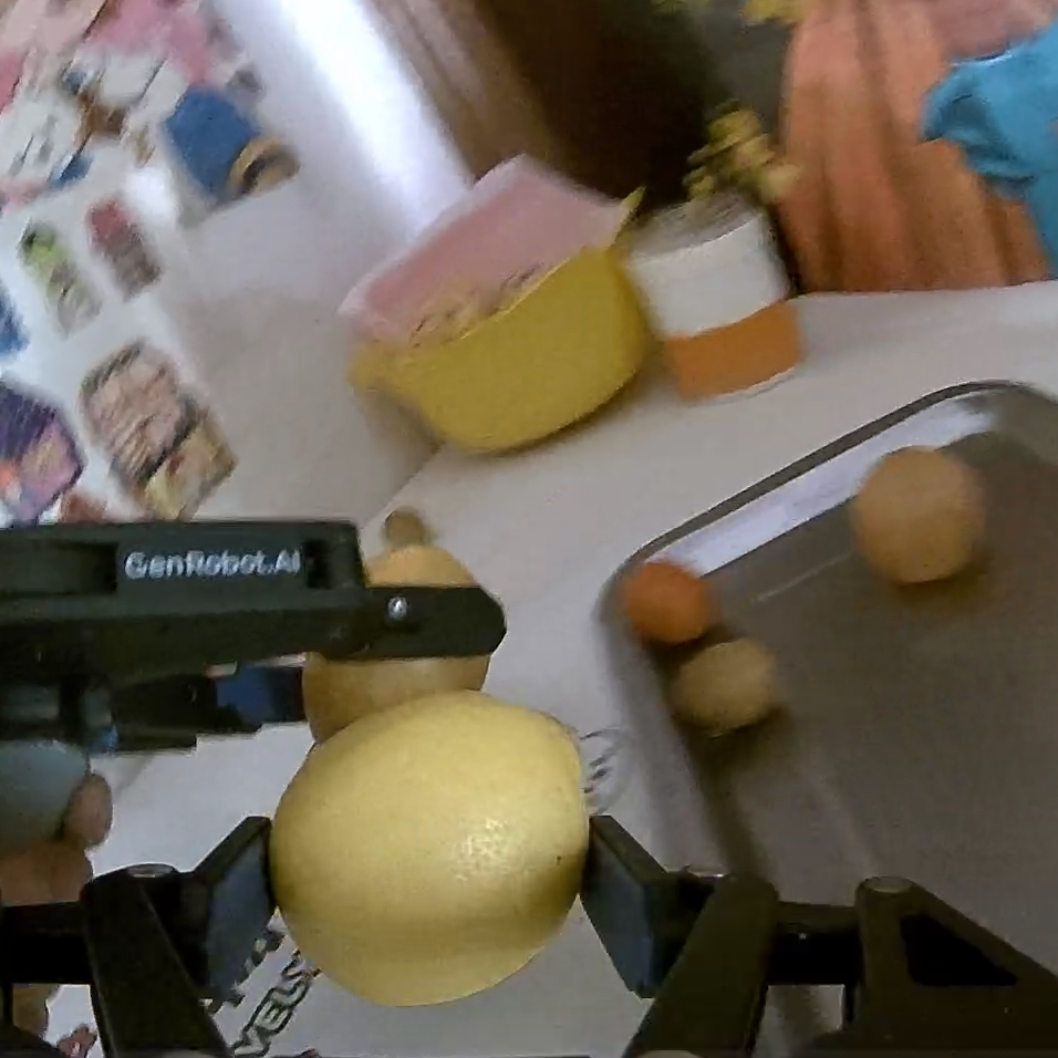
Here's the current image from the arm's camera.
**Depth comparison between the yellow bowl and the shiny metal tray: which is farther?**
the yellow bowl

**Quick check: width of the round yellow fruit located at (x=429, y=839)? No need to be exact.**
5 centimeters

**What distance separates the round yellow fruit located at (x=429, y=839) from the camera? No need to be exact.**
11 centimeters

**Length of the straight line joining the round yellow fruit located at (x=429, y=839) and the yellow bowl located at (x=540, y=364)? No need to be exact.**
39 centimeters

